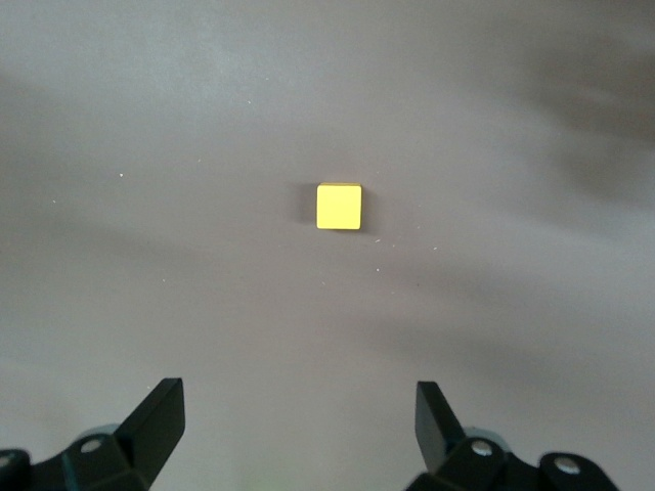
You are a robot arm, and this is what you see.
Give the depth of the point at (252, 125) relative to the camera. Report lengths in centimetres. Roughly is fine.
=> 48 centimetres, roughly.
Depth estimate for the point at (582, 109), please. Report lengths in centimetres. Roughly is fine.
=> Depth: 46 centimetres.
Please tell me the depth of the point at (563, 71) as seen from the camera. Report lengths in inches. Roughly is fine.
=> About 18 inches from the camera.
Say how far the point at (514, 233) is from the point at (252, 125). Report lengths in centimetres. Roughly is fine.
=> Around 35 centimetres, point to point.
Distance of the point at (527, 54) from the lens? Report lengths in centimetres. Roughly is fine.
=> It's about 45 centimetres away.
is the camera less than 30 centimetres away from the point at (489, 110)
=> nope
